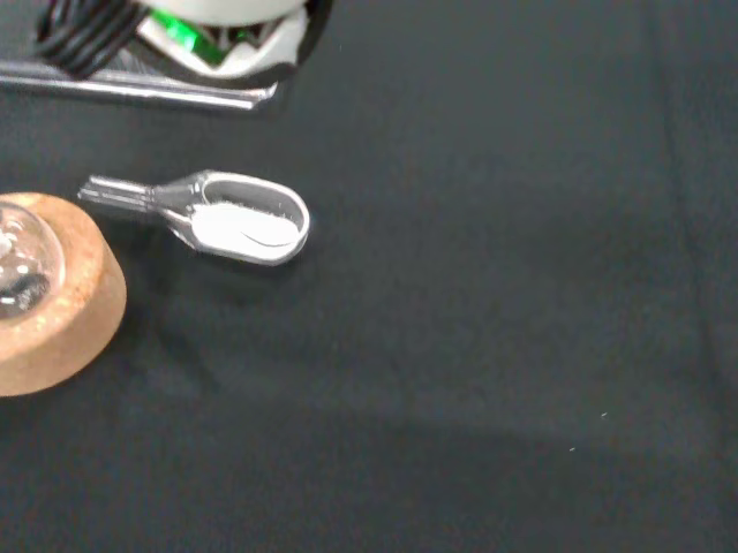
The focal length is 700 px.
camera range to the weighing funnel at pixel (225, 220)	30.3 cm
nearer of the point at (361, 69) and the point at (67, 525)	the point at (67, 525)
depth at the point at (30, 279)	25.8 cm
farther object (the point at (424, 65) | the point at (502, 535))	the point at (424, 65)
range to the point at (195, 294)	29.4 cm
